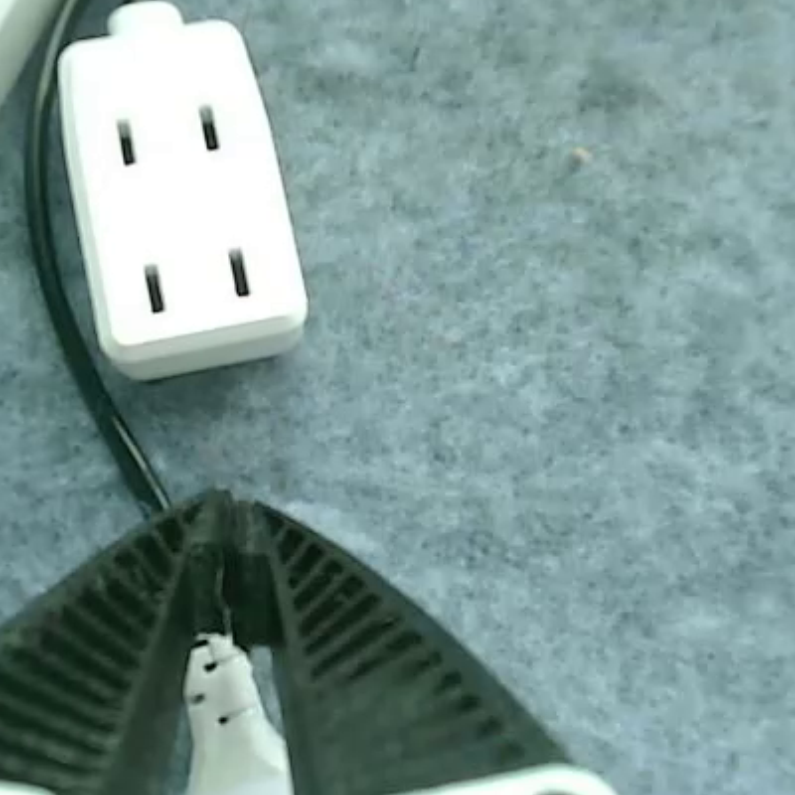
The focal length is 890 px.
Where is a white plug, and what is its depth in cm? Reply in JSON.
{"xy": [187, 245], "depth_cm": 12.5}
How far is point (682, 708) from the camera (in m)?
0.136
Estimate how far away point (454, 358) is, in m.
0.145
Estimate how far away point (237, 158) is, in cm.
12.9
